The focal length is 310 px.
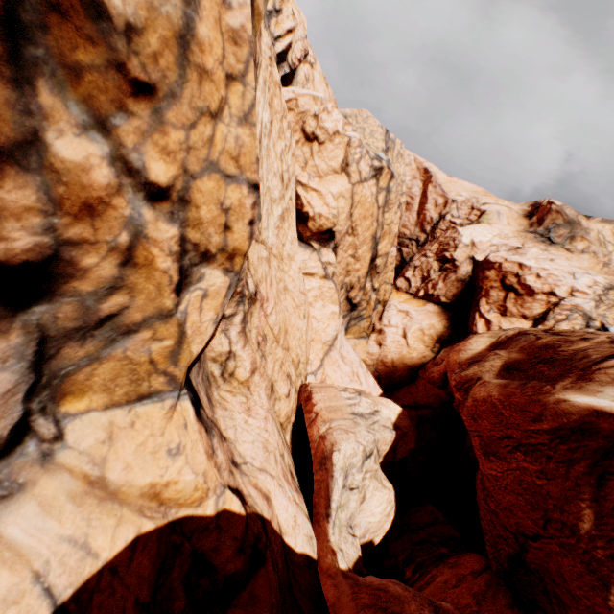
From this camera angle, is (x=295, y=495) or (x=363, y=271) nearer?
(x=295, y=495)

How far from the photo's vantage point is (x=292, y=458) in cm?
1493

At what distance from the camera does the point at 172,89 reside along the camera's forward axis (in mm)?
5051

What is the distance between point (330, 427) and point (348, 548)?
4417 mm

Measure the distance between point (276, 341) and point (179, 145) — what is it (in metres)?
10.6

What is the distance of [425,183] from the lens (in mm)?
44062

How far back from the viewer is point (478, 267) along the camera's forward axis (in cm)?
3272

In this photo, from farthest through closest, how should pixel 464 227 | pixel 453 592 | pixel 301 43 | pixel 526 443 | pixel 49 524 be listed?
pixel 464 227, pixel 301 43, pixel 453 592, pixel 526 443, pixel 49 524

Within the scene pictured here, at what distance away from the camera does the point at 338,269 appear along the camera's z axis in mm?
25719

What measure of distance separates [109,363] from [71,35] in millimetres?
5554

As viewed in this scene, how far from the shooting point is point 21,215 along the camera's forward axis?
4230 millimetres

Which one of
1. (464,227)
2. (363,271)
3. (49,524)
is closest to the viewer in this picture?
(49,524)

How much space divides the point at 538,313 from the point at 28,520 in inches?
1336

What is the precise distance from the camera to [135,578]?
238 inches

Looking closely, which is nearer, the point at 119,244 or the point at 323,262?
the point at 119,244

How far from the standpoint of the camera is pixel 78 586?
18.1 feet

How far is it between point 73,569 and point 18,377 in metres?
3.65

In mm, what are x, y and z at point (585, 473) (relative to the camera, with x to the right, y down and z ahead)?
(8993, 5371, 9906)

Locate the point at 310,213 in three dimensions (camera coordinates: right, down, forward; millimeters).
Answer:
(235, -6536, 21453)

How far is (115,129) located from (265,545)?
33.1ft

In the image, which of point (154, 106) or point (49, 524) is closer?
point (154, 106)

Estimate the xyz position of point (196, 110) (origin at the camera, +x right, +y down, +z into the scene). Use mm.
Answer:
(-1996, -3535, 5531)

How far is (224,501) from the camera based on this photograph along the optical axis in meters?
7.89
